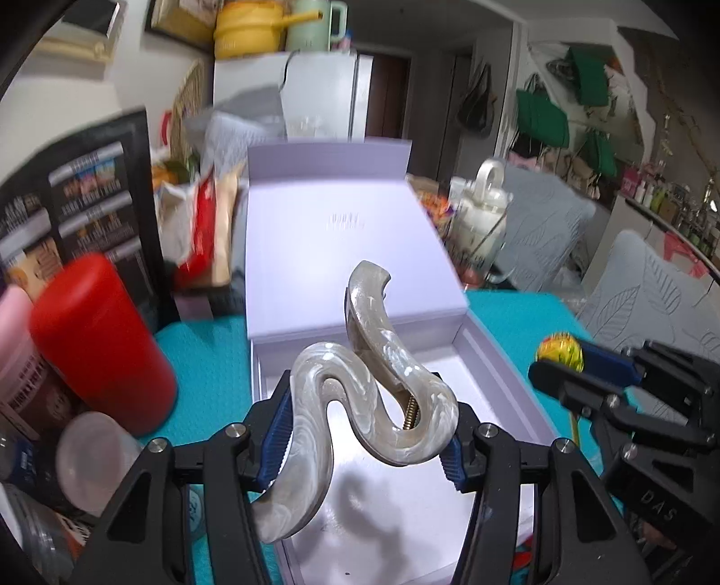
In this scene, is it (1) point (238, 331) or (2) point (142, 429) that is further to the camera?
(1) point (238, 331)

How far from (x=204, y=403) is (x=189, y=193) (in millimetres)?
244

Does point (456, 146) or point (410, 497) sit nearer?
point (410, 497)

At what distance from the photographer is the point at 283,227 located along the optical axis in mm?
287

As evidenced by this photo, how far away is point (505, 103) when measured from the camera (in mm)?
1254

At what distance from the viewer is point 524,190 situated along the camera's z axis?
664mm

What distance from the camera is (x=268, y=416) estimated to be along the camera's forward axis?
0.274ft

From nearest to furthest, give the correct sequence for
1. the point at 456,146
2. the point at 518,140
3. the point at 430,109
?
the point at 518,140 < the point at 456,146 < the point at 430,109

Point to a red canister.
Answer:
(98,341)

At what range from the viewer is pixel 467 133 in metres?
1.85

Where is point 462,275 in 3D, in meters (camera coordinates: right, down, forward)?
(0.167, -0.046, 0.418)

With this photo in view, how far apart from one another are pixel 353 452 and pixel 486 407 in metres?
0.14

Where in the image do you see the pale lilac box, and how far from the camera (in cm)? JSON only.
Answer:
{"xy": [490, 360], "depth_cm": 24.9}

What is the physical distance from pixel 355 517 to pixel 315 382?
15.2 cm

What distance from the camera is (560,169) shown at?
1.55 metres

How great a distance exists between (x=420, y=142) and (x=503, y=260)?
113.13 inches

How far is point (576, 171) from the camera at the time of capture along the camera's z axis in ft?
4.99

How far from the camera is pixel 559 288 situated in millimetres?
1312

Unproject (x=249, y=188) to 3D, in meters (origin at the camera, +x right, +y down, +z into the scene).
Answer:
(-0.140, -0.150, 0.314)
